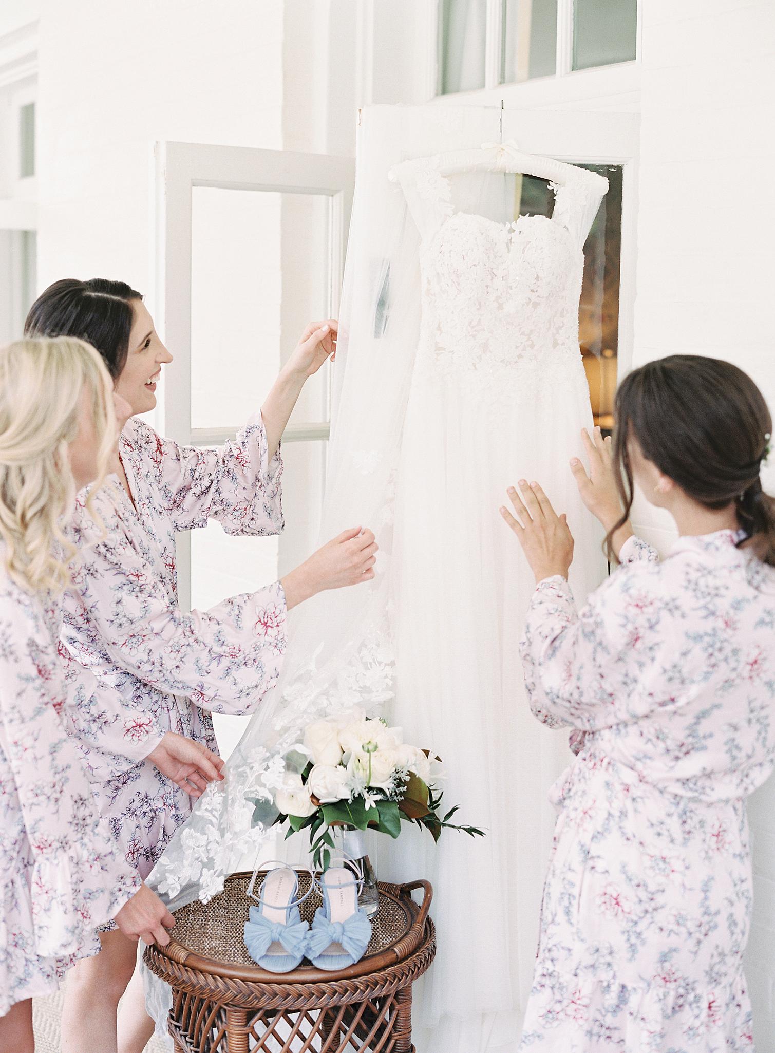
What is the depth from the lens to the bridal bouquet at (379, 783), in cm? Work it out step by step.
Opposite edges: (287, 832), (484, 832)
True size across the view ≈ 31.5 cm
Size in pixels = 484 − 287 = 197 px
Focal length ≈ 1080 px
Distance = focal length × true size ÷ size in pixels = 1080 × 31.5 ÷ 197 = 172.7 cm
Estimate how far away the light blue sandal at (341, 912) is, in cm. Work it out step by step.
Opposite edges: (348, 869), (325, 969)
True size across the view ≈ 15.8 cm
Size in pixels = √((348 − 325)² + (969 − 869)²) = 103 px
Distance = focal length × true size ÷ size in pixels = 1080 × 15.8 ÷ 103 = 165.7 cm
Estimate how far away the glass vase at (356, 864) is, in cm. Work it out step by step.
Opposite edges: (346, 825), (371, 918)
True size across the view ≈ 16.0 cm
Size in pixels = √((371 − 346)² + (918 − 825)²) = 96 px
Distance = focal length × true size ÷ size in pixels = 1080 × 16.0 ÷ 96 = 180.0 cm
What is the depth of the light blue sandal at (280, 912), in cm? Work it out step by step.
Opposite edges: (284, 865), (270, 971)
True size across the view ≈ 16.5 cm
Size in pixels = √((284 − 270)² + (971 − 865)²) = 107 px
Distance = focal length × true size ÷ size in pixels = 1080 × 16.5 ÷ 107 = 166.5 cm
